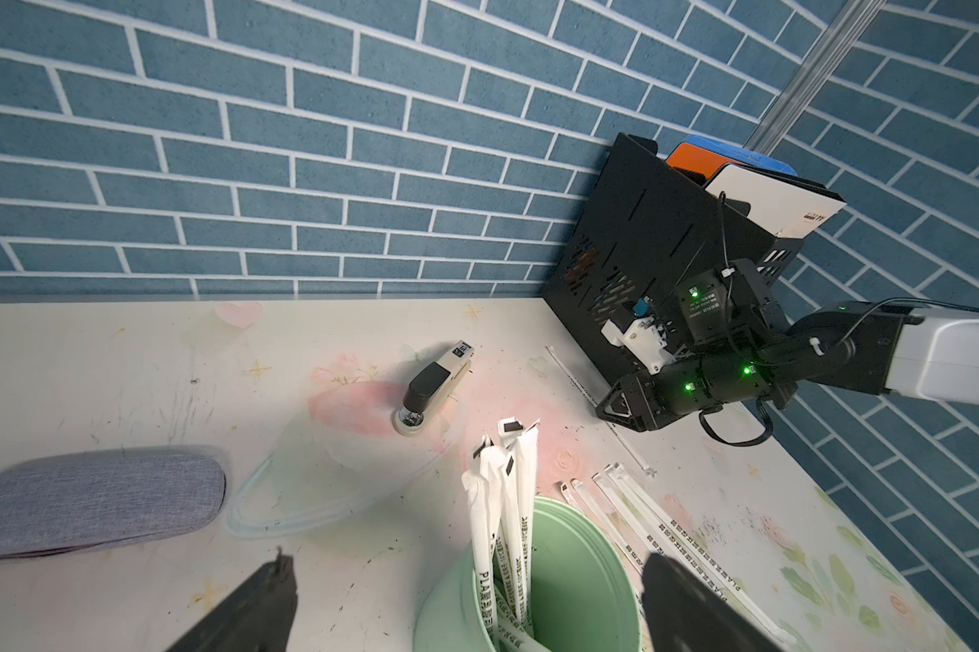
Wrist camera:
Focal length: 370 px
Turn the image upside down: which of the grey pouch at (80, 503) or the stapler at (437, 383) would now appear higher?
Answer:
The grey pouch.
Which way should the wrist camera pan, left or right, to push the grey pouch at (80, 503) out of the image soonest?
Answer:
Right.
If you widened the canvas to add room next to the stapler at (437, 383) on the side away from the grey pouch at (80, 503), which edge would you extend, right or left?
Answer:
Right.
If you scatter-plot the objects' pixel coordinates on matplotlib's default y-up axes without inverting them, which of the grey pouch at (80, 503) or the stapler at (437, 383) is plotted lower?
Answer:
The stapler.
